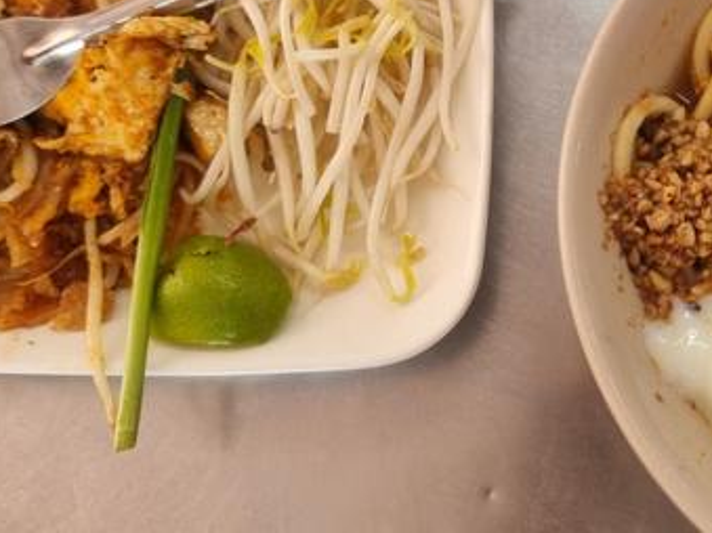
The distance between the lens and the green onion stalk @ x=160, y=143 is 37.1 cm.
